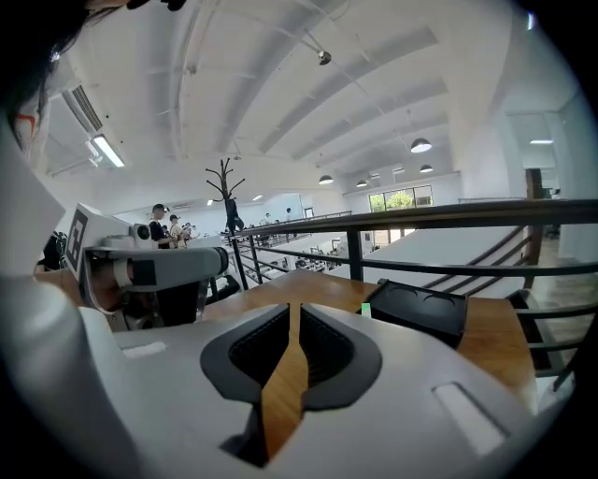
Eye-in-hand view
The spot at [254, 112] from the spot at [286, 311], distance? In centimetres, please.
401.8cm
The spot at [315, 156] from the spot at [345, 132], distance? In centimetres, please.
165.8cm
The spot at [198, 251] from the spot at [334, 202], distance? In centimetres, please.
647.2cm
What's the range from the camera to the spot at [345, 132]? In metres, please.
3.583m
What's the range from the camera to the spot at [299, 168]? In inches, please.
208.2in
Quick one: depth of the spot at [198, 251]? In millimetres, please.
85mm
